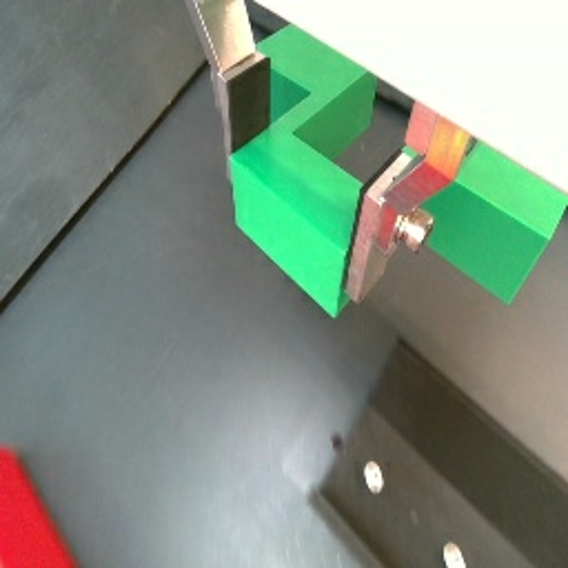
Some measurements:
The distance from the camera to the fixture seen at (455, 478) comes out to one hundred ninety-eight millimetres.
Of the spot at pixel (513, 511) and the spot at pixel (562, 409), the lower depth value goes to the spot at pixel (513, 511).
The spot at pixel (209, 214) has a depth from the camera of two hundred ninety-nine millimetres.
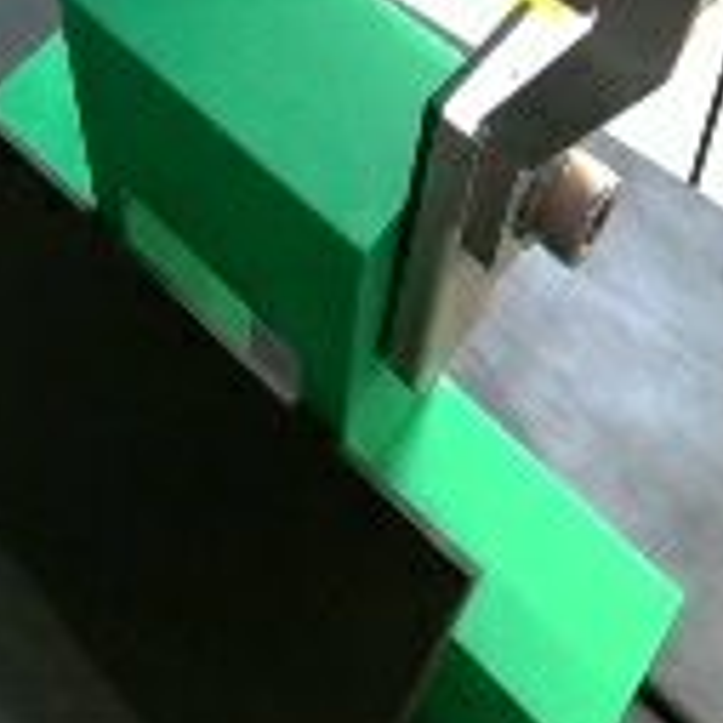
The distance from the camera to the spot at pixel (202, 611) comes out to one hundred forty-five millimetres.
Of the spot at pixel (646, 25) and the spot at pixel (657, 202), the lower depth value goes to the spot at pixel (646, 25).
The dark fixture seen at (139, 532) has a depth from the camera of one hundred fifty millimetres.
